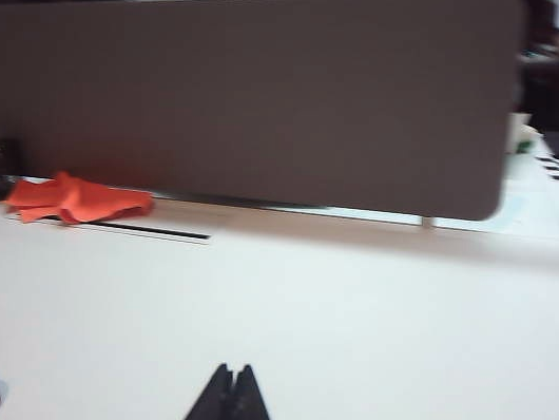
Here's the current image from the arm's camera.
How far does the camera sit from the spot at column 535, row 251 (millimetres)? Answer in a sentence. It's about 695 millimeters away.
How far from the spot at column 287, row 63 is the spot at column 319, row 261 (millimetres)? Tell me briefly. Best guess: 305 millimeters.
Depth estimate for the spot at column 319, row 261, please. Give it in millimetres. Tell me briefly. Somewhere near 678 millimeters.
